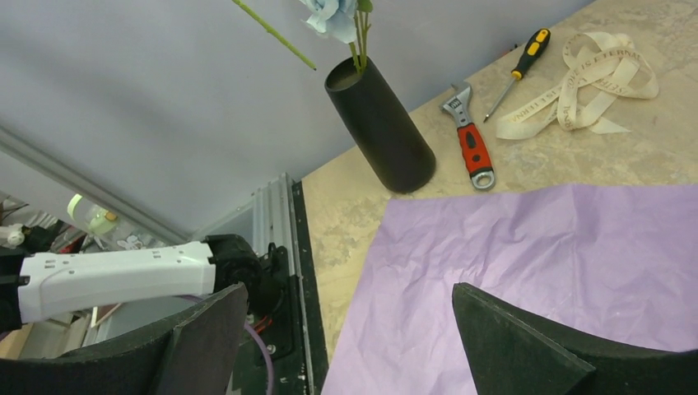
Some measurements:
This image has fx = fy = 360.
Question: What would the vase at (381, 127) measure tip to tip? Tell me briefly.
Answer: It measures roughly 8.7in.

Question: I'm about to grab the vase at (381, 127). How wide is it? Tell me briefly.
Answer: Around 3.2in, I'd say.

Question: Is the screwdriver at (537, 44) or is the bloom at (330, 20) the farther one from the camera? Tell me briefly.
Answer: The screwdriver is further away.

